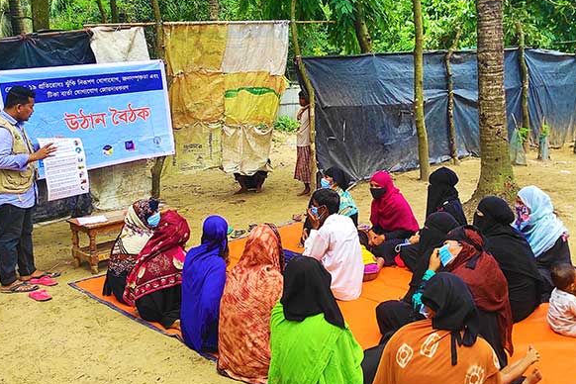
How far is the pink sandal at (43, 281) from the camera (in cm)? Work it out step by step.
Endpoints: (29, 281), (57, 281)
Real size ≈ 23.9 cm
Size in pixels = 57 - 29 = 28 px
Focal length ≈ 610 px
Distance from the camera = focal length * real size / size in pixels = 610 * 23.9 / 28 = 520.7 cm
